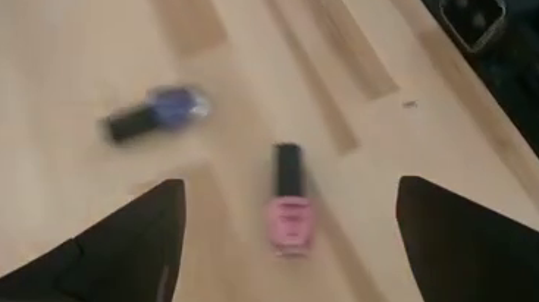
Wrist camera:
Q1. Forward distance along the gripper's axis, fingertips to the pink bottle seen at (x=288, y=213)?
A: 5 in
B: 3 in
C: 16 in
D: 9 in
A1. A

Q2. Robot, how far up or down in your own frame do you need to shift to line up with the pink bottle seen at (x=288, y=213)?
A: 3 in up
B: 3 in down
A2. B

